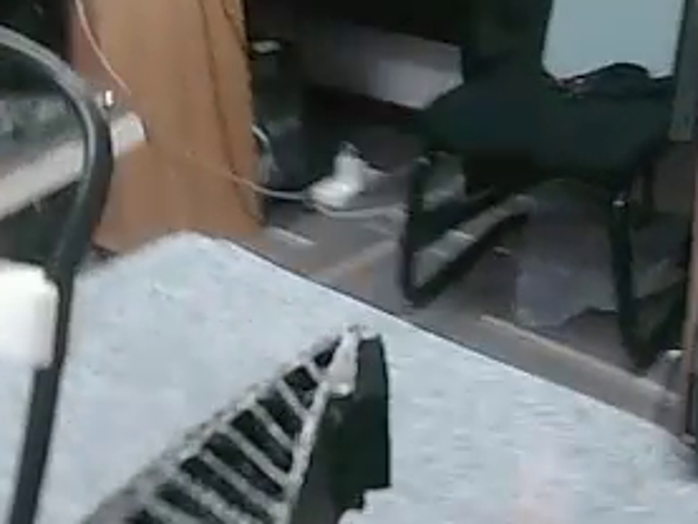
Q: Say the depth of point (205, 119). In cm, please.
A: Somewhere near 208.9 centimeters.
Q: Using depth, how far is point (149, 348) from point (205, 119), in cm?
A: That's roughly 148.0 centimeters.
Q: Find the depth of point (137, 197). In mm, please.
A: Depth: 2076 millimeters.
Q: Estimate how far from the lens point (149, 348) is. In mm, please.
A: That's 649 millimeters.
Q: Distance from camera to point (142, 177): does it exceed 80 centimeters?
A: yes
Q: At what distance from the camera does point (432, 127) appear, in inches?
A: The depth is 68.7 inches.
